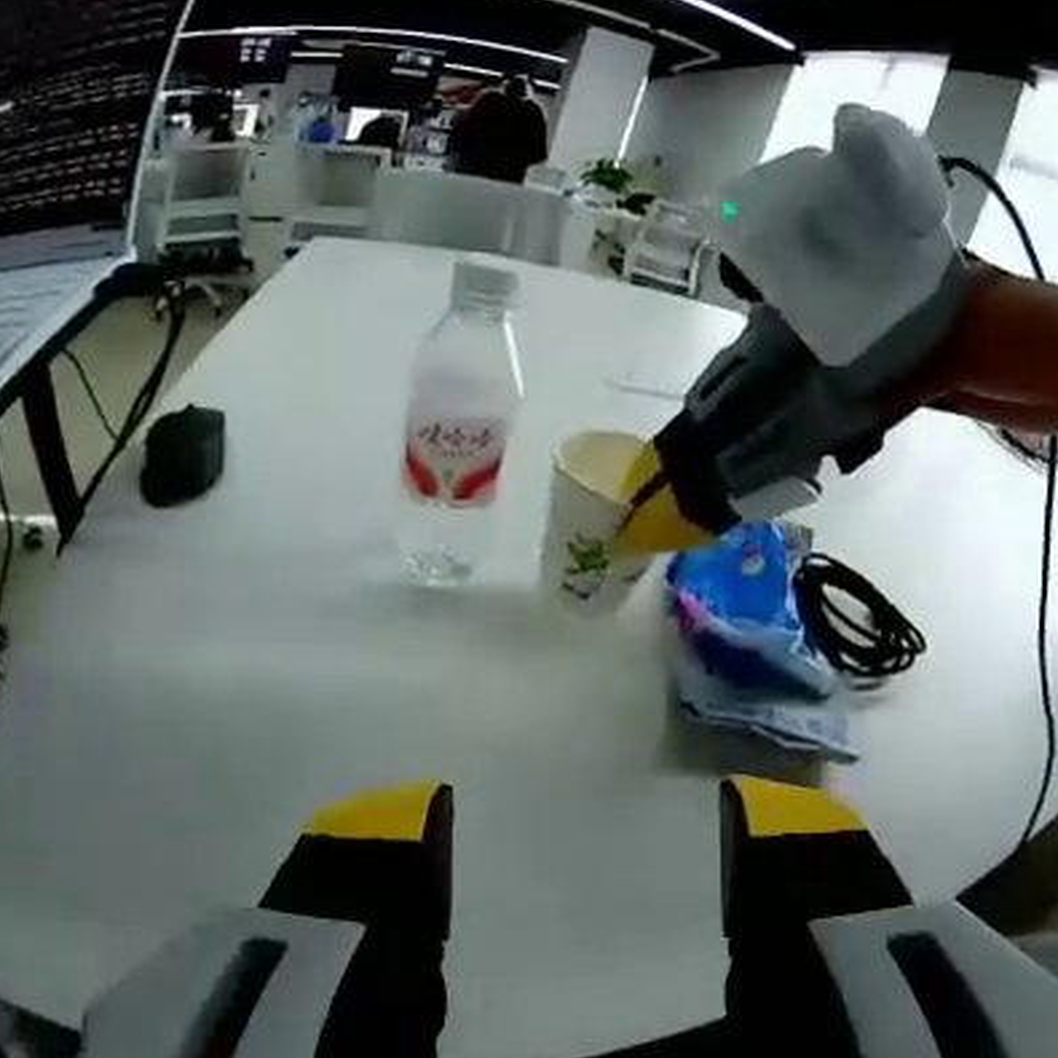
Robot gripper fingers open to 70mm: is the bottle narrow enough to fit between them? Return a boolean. true
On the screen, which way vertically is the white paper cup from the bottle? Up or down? down
